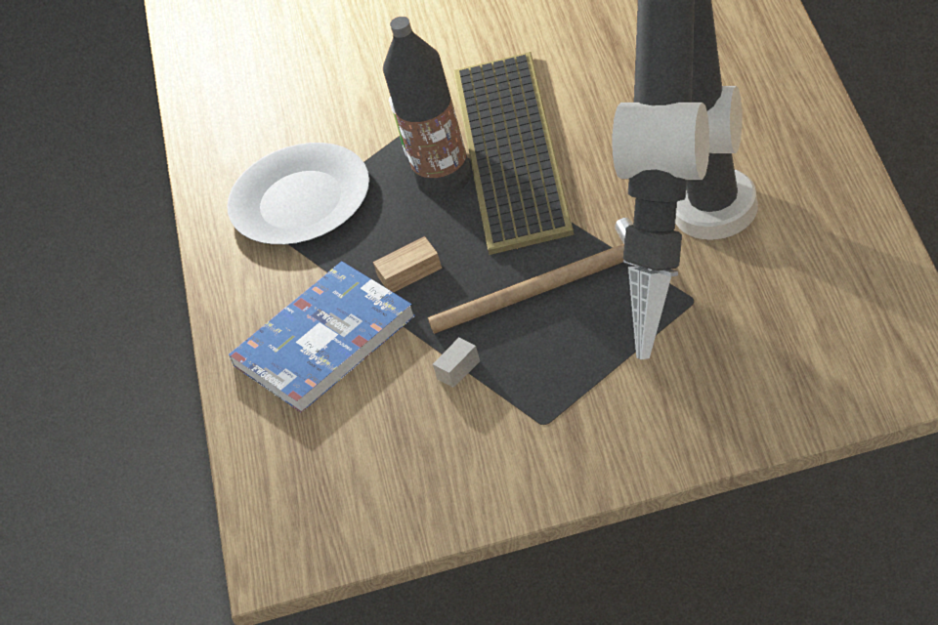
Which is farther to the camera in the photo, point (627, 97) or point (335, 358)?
point (627, 97)

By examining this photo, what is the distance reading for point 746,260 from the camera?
10.544ft

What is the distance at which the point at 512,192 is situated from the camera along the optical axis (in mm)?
3386

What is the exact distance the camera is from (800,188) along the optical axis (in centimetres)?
329.3

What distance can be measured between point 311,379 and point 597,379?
16.25 inches

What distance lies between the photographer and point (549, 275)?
323.5 cm

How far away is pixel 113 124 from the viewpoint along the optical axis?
16.872 ft

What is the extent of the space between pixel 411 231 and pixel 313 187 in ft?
0.682

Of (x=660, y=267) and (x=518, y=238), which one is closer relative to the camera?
(x=660, y=267)

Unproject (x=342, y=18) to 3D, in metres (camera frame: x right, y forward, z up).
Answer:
(-0.216, 3.804, 0.503)

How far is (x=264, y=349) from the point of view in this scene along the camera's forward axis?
127.92 inches

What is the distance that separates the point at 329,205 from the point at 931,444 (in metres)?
1.255

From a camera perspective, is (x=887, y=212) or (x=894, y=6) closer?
(x=887, y=212)

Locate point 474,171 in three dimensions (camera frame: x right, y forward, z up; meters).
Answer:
(0.008, 3.442, 0.218)

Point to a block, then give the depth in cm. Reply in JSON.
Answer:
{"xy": [407, 265], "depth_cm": 330.1}

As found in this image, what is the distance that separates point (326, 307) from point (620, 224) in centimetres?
45.0

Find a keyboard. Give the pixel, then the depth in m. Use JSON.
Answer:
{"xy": [512, 153], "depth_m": 3.452}

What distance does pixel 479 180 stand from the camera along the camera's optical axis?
11.238 ft

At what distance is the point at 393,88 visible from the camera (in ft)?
10.819
